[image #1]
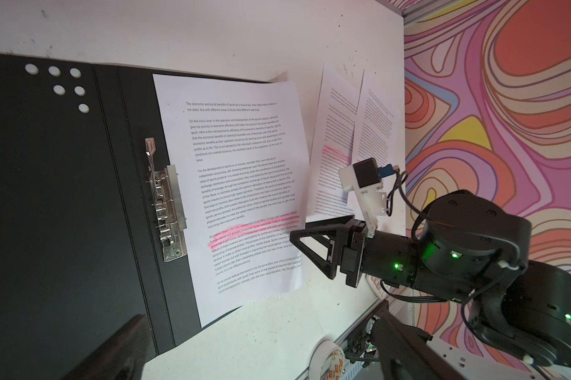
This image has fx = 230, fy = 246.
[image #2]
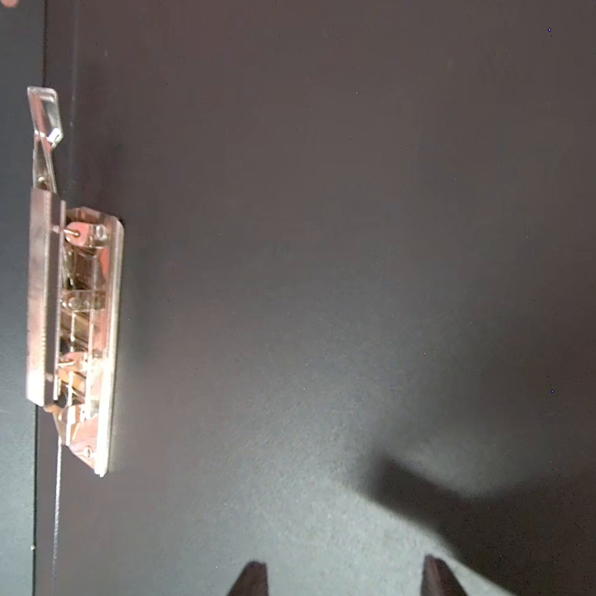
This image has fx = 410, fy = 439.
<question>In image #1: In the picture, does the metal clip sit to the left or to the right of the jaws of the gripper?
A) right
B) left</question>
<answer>B</answer>
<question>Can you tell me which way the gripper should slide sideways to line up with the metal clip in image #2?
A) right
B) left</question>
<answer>B</answer>
